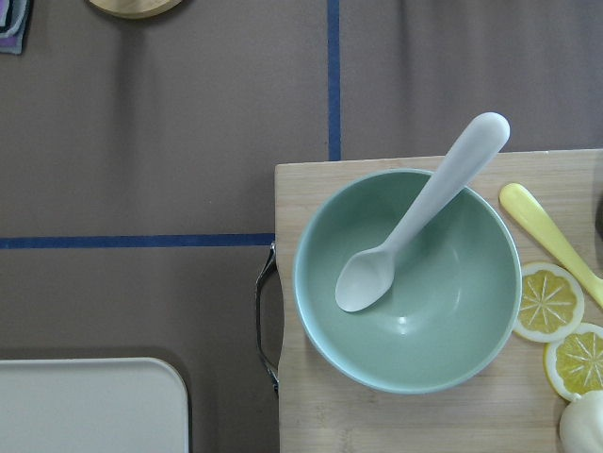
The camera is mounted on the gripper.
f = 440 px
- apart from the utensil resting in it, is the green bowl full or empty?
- empty
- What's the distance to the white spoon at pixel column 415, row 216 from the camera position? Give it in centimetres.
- 26.9cm
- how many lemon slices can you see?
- There are two lemon slices.
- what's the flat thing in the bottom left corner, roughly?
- white tray or board with rounded corner
